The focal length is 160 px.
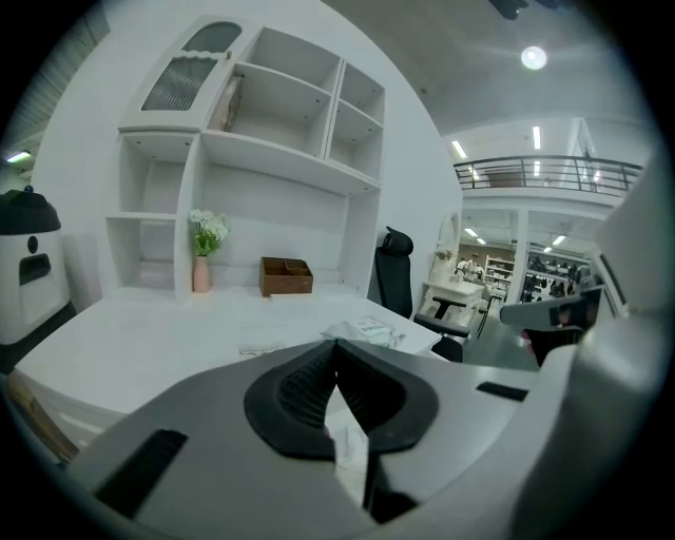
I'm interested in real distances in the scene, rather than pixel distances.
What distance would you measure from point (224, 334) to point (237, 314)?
0.333 ft

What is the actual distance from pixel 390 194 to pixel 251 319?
104.6 cm

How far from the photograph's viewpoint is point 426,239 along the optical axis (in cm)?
134.9

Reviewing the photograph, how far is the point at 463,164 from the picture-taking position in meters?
3.107

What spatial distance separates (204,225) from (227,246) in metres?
0.195

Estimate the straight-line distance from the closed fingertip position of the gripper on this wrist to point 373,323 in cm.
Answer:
27.8

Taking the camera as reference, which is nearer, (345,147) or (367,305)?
(367,305)

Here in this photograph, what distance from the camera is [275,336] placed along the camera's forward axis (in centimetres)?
32.5

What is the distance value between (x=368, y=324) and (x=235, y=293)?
0.470m

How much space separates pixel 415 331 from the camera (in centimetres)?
43.6

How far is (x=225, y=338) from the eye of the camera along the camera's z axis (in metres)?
0.277

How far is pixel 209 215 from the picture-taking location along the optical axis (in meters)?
0.396

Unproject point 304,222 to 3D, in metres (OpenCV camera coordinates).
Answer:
(-0.154, -0.213, 0.726)

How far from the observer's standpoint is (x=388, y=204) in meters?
0.986

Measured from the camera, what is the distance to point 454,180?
5.266 feet

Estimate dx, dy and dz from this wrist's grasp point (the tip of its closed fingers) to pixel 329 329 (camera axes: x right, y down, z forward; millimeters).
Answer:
(-24, 81, 219)

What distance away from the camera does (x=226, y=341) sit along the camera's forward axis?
0.269 m

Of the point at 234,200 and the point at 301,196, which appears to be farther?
the point at 301,196

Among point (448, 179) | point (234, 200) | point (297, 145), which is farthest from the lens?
point (448, 179)

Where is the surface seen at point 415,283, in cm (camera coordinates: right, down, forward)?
(71.2, 14.6, 136.2)

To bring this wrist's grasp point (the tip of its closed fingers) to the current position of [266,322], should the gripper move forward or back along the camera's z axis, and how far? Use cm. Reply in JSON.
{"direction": "forward", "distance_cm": 26.9}

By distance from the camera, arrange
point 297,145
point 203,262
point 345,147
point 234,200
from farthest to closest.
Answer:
point 345,147 → point 297,145 → point 234,200 → point 203,262

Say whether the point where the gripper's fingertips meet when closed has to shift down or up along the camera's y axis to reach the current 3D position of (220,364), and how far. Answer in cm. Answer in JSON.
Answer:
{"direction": "down", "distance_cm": 11.0}

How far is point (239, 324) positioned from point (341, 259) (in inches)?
24.21

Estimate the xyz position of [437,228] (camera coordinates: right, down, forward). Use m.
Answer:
(1.026, -0.399, 1.450)

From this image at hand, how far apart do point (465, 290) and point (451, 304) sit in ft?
1.552
